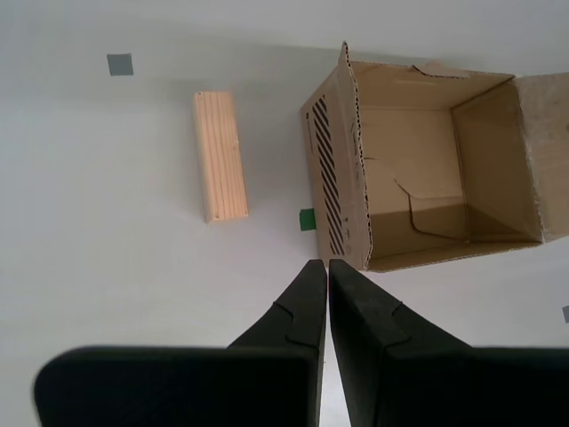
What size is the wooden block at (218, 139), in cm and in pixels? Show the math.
Physical size ≈ 12.5 cm
Edges: (213, 92), (228, 219)
Size in pixels = sqrt((228 - 213)^2 + (219 - 92)^2) = 128 px
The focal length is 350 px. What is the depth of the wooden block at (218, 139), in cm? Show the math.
Depth = focal length * physical size / size in pixels = 350 * 12.5 / 128 = 34.2 cm
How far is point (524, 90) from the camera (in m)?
0.40
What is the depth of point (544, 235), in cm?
38.6
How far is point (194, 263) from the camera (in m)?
0.38
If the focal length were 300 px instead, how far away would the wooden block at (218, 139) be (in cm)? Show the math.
Depth = focal length * physical size / size in pixels = 300 * 12.5 / 128 = 29.3 cm
